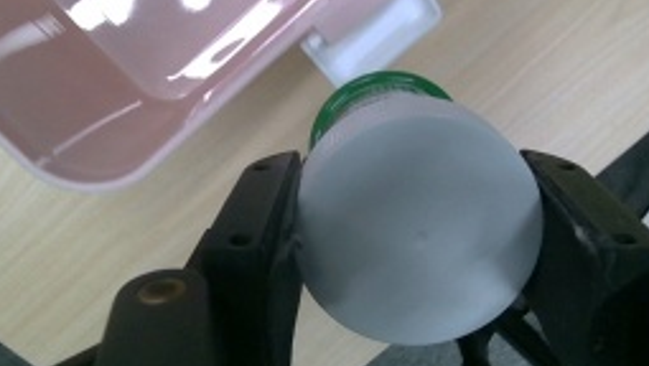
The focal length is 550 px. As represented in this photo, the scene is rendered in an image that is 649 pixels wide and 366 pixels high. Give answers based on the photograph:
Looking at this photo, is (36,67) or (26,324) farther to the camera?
(26,324)

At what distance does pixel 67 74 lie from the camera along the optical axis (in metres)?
0.229

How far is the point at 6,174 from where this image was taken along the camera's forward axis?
0.295 m

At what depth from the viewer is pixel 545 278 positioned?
88 millimetres

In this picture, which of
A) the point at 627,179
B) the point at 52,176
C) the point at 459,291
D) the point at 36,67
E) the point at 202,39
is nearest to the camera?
the point at 459,291

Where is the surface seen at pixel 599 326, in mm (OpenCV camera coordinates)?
(38, 20, 74)

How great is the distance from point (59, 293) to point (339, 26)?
243 mm

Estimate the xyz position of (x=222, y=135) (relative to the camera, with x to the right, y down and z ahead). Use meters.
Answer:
(-0.054, -0.025, 0.300)

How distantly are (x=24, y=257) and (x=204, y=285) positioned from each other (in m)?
0.283

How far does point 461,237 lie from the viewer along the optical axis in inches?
3.47

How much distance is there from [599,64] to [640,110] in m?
0.041

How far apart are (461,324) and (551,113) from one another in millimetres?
255

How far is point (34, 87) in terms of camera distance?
19.9cm

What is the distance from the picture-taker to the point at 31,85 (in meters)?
0.200

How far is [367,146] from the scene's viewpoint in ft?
0.280

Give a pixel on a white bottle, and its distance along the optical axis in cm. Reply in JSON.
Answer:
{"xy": [416, 230], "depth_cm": 8.8}

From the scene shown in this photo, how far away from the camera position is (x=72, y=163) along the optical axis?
0.182 m

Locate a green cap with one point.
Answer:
(400, 80)

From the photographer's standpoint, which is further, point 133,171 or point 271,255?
point 133,171
